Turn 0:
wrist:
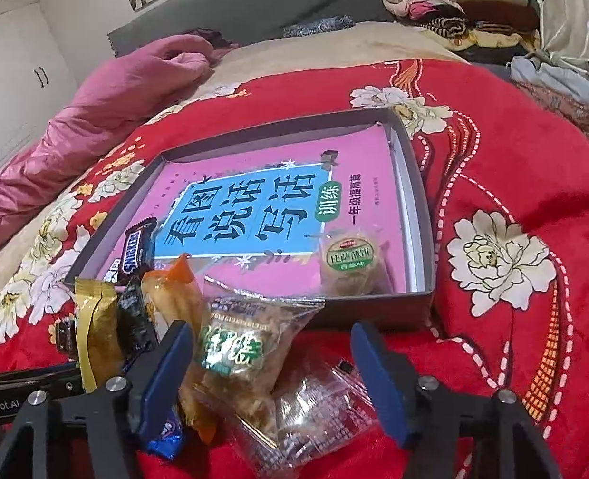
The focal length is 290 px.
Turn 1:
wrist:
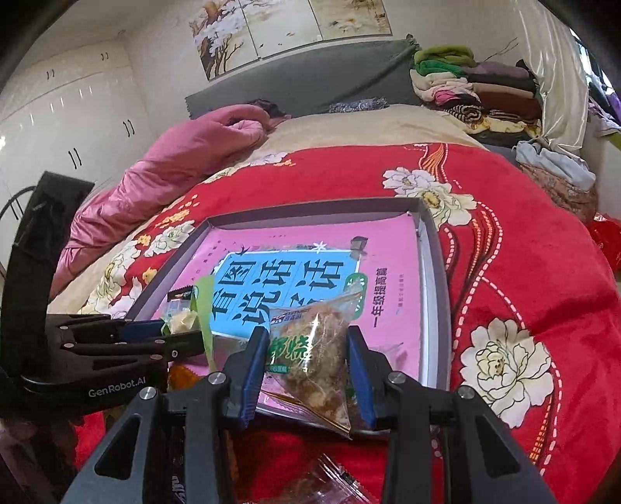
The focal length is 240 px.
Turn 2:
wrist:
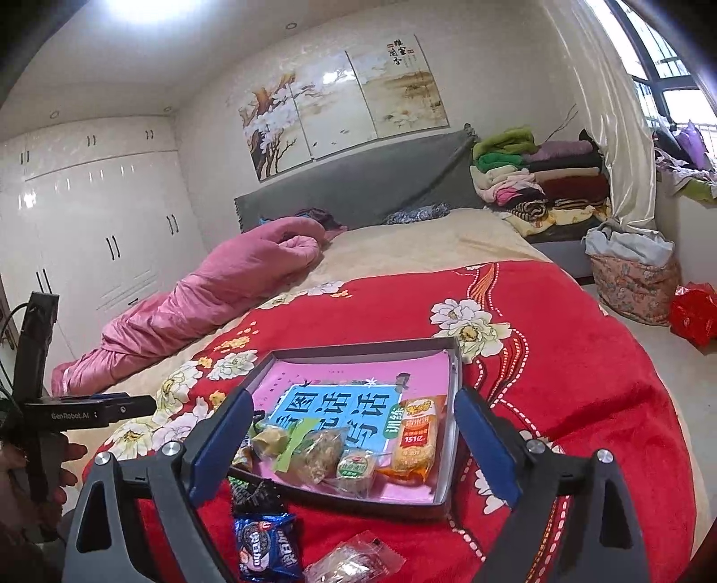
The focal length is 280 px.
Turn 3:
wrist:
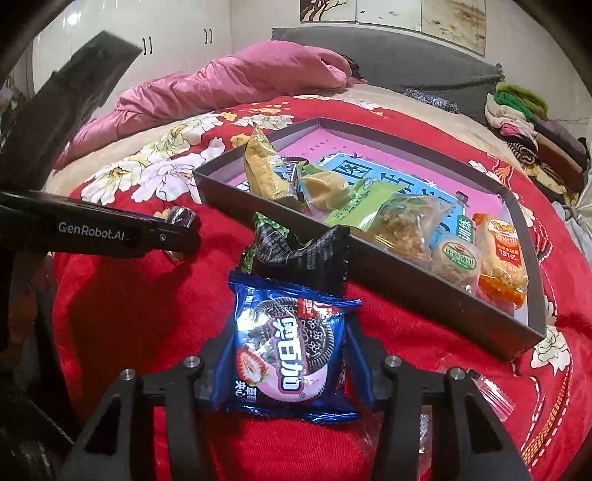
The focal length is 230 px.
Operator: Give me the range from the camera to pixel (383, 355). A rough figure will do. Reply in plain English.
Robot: Approximately 8 centimetres.
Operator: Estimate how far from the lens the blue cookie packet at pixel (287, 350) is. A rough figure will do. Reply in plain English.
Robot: About 9 centimetres from the camera.
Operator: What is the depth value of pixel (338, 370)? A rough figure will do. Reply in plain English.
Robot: Its depth is about 9 centimetres.
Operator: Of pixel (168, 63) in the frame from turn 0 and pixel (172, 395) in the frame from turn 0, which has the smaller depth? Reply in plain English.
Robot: Pixel (172, 395) in the frame from turn 0 is nearer the lens.
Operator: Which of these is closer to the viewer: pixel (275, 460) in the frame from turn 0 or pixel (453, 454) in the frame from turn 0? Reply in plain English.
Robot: Pixel (453, 454) in the frame from turn 0 is closer.
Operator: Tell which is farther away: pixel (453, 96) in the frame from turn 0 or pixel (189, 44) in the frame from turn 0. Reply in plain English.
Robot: Pixel (189, 44) in the frame from turn 0 lies farther out.
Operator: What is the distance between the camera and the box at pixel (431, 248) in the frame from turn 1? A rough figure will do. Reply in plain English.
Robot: About 19 centimetres.
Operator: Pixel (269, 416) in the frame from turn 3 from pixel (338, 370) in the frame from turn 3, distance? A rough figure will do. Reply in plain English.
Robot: Somewhere around 4 centimetres.
